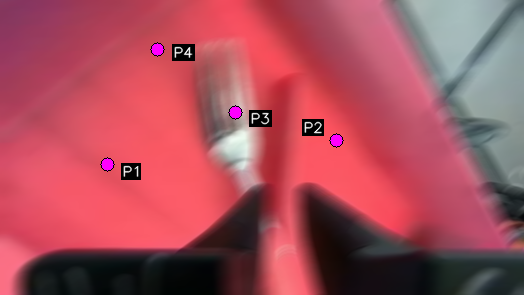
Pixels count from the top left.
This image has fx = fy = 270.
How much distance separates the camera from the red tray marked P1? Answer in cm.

13.1 cm

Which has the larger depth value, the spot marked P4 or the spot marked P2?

The spot marked P2

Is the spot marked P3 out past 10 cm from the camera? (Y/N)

Y

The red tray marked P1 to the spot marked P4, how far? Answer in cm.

6.2 cm

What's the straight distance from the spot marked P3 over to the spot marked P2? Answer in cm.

7.0 cm

